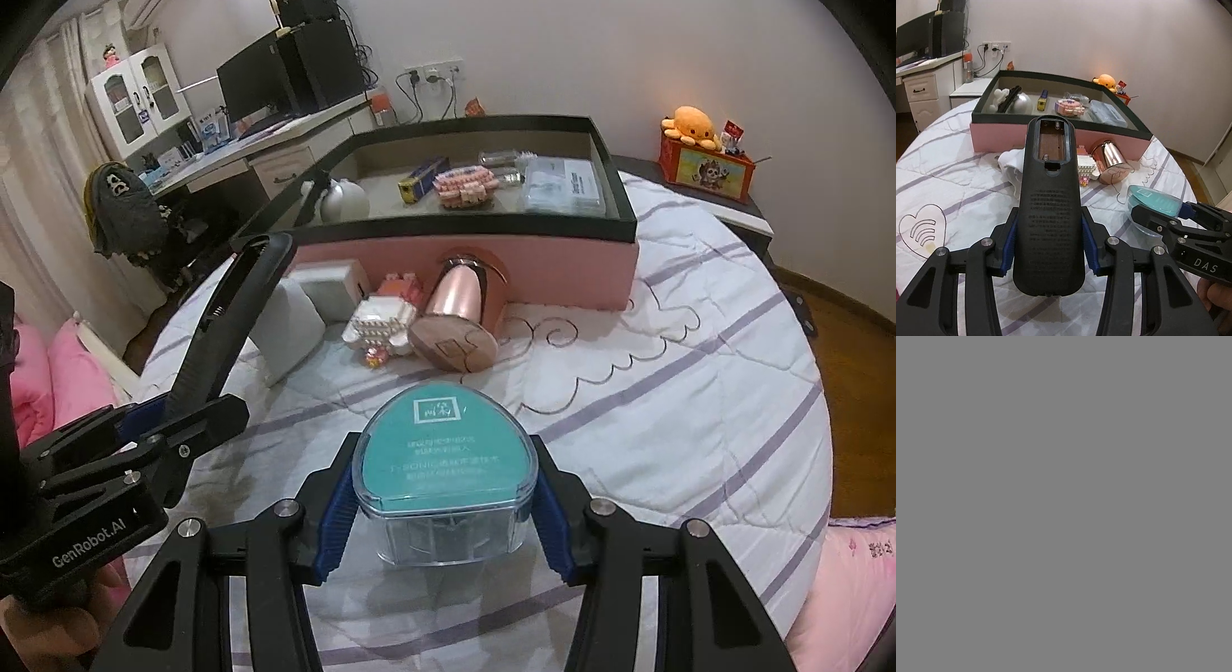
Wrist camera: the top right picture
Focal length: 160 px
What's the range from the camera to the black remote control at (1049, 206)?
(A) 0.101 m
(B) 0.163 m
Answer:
(A) 0.101 m
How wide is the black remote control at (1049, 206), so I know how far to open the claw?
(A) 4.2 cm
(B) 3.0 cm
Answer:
(A) 4.2 cm
